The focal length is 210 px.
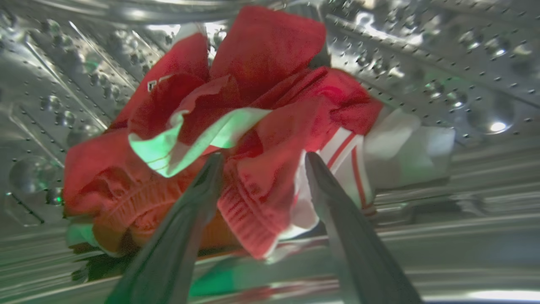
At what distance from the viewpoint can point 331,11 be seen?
0.230 meters

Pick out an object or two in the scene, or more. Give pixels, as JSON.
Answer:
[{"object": "perforated steel drum", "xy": [464, 63]}]
